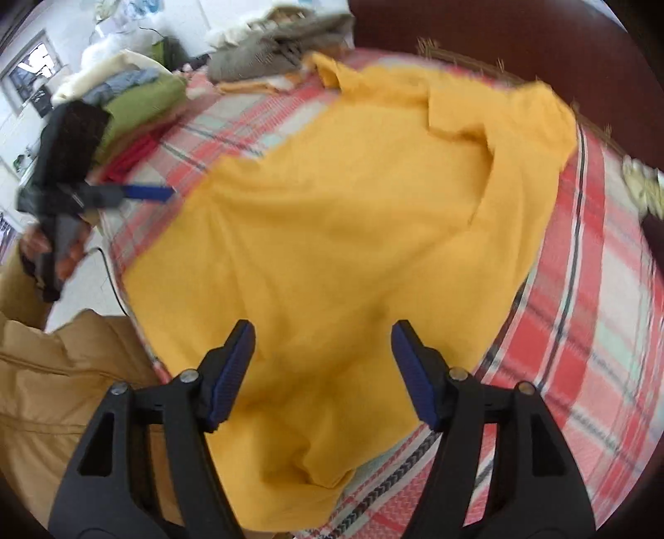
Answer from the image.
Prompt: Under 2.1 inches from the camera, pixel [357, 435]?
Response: no

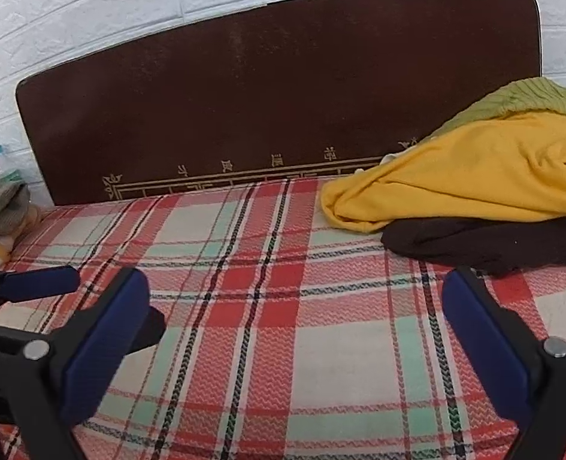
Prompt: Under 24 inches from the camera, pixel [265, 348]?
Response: yes

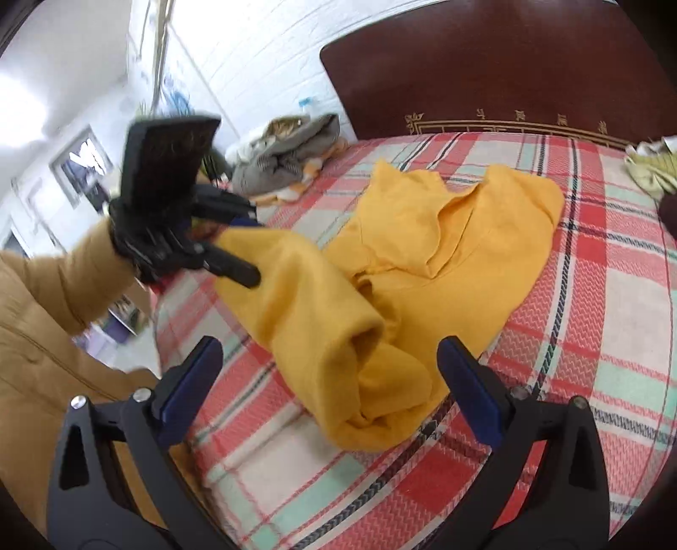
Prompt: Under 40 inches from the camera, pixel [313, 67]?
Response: yes

